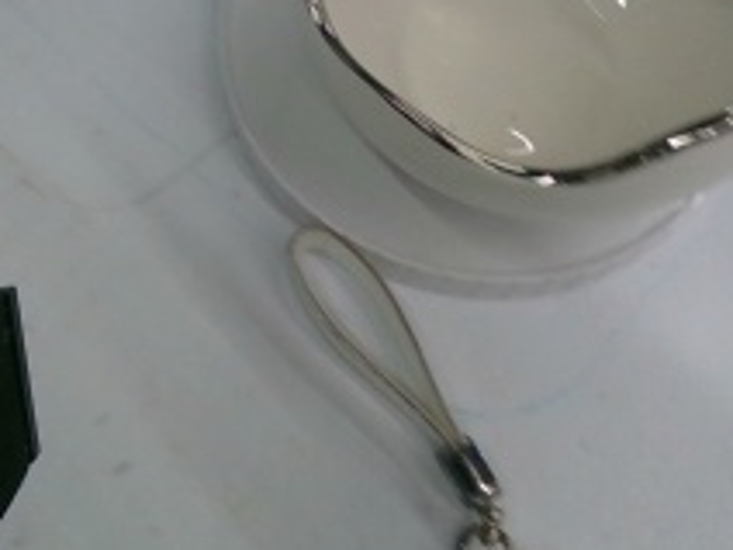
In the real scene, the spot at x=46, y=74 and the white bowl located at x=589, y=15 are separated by 17.4 cm, point to point.
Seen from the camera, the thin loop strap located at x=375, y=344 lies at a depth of 22.2 cm.
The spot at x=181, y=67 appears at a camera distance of 24.3 cm.
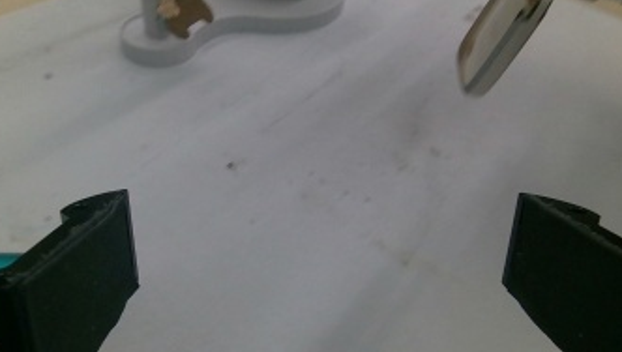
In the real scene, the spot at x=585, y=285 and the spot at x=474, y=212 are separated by 19.8 cm, point to point.
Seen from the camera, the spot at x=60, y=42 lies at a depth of 30.7 cm.
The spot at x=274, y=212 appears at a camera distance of 23.8 cm.
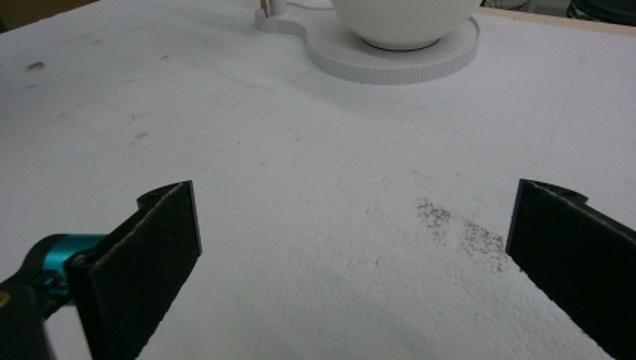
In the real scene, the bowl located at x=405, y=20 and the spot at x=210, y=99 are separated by 17.3 cm, point to point.
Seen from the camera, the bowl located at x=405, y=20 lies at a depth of 24.7 cm.
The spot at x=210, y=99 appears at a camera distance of 28.4 cm.
